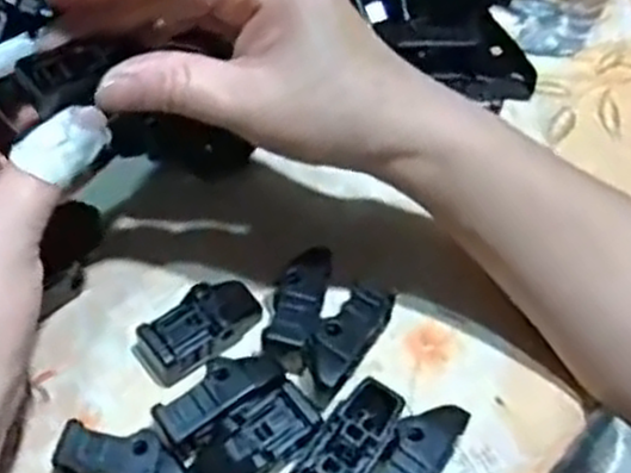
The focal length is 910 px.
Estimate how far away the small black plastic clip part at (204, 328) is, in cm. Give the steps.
Opposite edges: (144, 368), (250, 291)
True span ≈ 5.1 cm
Span in pixels = √((250 - 144)² + (368 - 291)²) = 131 px
Depth = focal length · true span / span in pixels = 910 · 5.1 / 131 = 35.4 cm
